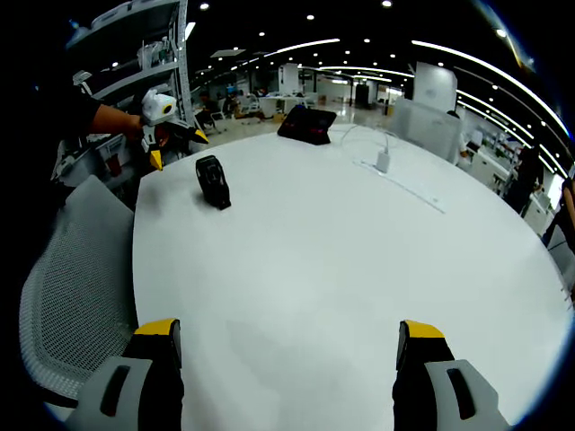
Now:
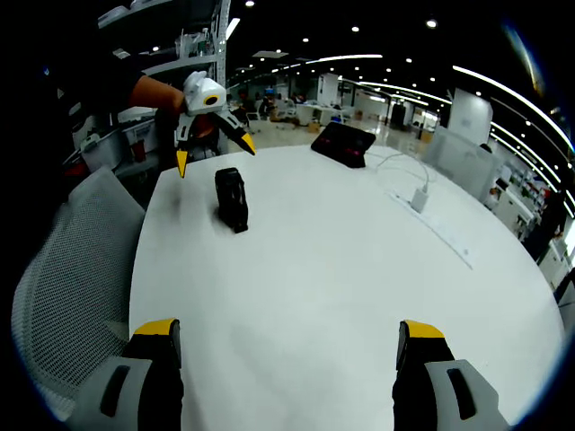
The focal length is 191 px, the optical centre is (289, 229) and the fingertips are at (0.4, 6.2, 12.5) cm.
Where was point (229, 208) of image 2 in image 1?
[211, 190]
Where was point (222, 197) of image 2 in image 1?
[204, 181]
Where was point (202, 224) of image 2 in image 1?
[189, 209]
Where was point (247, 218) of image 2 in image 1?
[229, 195]
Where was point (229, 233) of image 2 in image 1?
[214, 210]
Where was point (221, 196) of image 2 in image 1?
[203, 181]
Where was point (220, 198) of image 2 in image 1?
[202, 184]
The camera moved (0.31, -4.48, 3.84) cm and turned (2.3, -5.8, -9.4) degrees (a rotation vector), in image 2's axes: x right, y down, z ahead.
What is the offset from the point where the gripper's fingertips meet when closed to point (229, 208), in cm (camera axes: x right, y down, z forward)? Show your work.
In image 1: (211, 190)
Lens distortion: too large to triangulate
Estimated depth ≈ 30.4 cm
Right of the camera ≈ -9.9 cm
Down from the camera ≈ -3.4 cm
From the fingertips = (right, down, depth) - fingertips = (-9.9, -3.4, 30.4) - (0.4, 6.2, 12.5) = (-10.3, -9.6, 17.9) cm
Between the fingers? no
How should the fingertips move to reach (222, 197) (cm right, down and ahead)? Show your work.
In image 1: (204, 181)
Lens distortion: too large to triangulate
Estimated depth ≈ 30.6 cm
Right of the camera ≈ -11.3 cm
Down from the camera ≈ -5.5 cm
From the fingertips = (right, down, depth) - fingertips = (-11.3, -5.5, 30.6) - (0.4, 6.2, 12.5) = (-11.7, -11.7, 18.1) cm
Between the fingers? no
